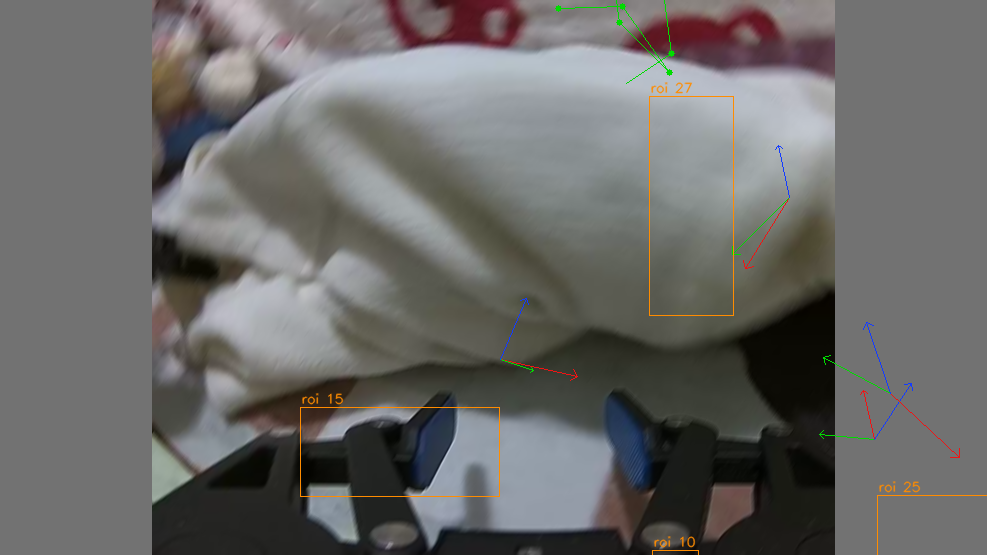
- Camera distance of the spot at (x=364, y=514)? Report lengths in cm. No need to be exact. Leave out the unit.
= 6
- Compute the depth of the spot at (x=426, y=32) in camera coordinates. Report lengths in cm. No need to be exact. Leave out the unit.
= 57
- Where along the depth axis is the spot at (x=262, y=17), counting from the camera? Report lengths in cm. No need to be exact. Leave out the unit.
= 66
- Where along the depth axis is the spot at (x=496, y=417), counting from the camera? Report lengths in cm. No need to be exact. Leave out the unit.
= 19
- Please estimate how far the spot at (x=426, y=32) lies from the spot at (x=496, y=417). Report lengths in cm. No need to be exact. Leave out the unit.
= 55
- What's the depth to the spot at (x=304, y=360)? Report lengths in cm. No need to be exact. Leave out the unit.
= 20
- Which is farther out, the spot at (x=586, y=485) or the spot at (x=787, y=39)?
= spot at (x=787, y=39)
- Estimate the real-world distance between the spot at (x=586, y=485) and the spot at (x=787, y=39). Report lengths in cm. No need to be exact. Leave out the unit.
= 48
